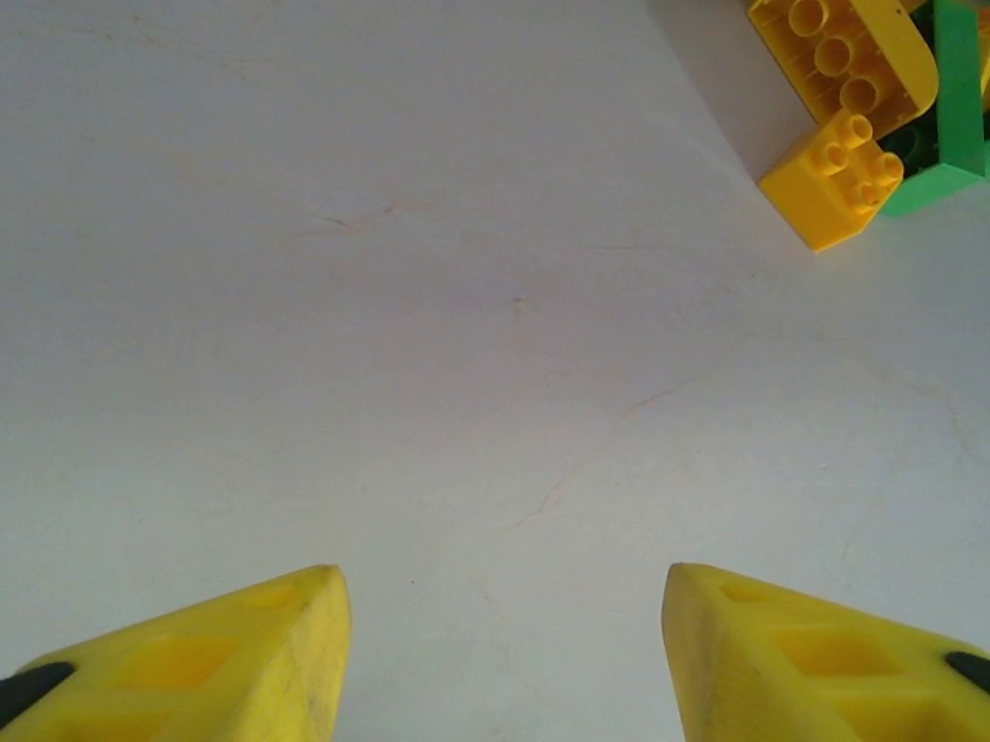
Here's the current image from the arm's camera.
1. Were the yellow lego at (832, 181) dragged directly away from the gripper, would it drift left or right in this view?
right
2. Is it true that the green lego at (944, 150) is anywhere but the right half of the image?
no
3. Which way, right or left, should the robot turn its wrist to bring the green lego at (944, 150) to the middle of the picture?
right
